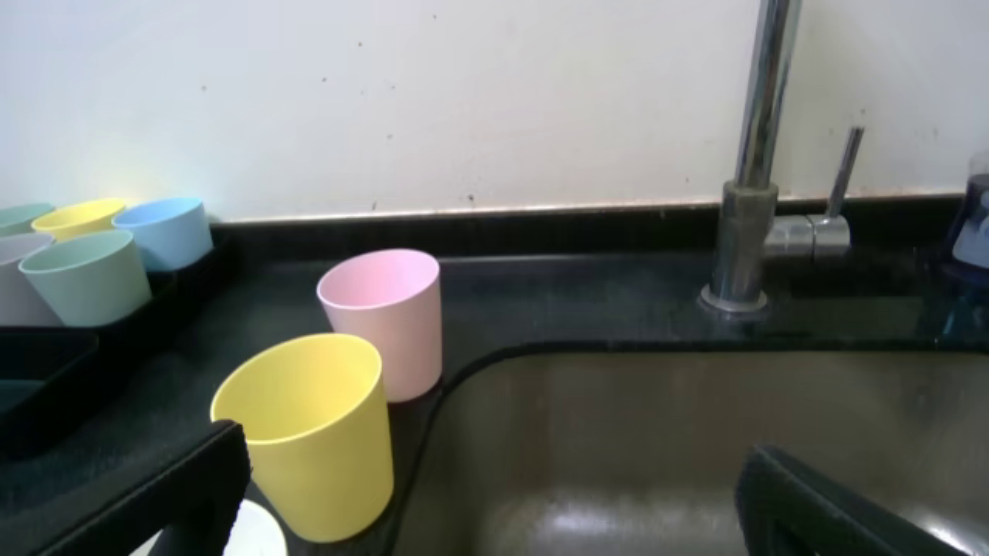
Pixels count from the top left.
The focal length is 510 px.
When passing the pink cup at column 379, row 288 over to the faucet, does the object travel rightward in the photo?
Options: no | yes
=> yes
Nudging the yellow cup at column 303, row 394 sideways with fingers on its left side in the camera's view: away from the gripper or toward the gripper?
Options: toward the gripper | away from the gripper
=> toward the gripper
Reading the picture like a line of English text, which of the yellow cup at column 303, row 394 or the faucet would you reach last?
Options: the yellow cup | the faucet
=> the faucet
